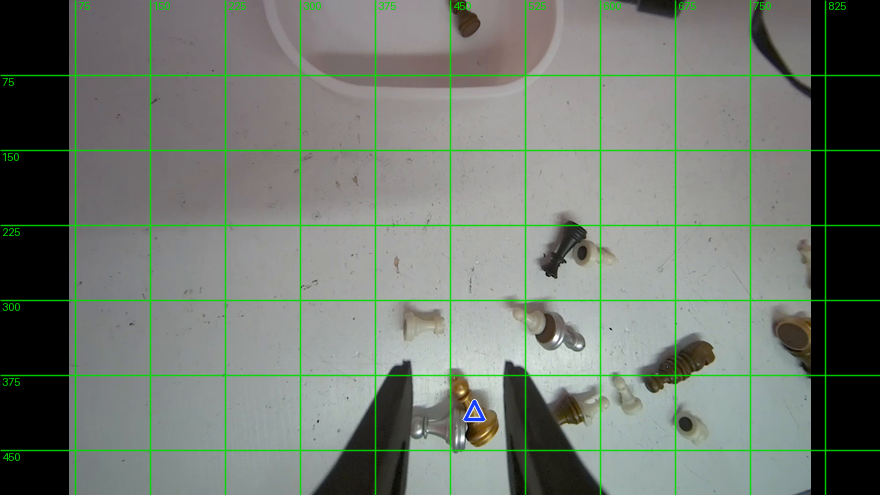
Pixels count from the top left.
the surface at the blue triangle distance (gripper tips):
15.6 cm
